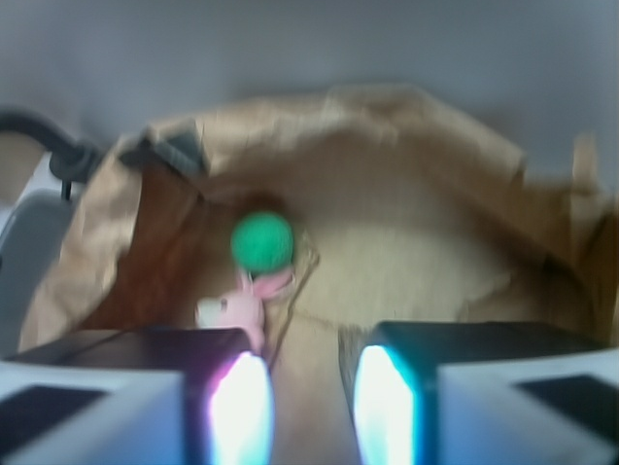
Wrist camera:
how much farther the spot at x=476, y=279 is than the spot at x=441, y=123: 6.2cm
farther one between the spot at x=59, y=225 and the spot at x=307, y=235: the spot at x=59, y=225
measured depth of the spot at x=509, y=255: 19.4cm
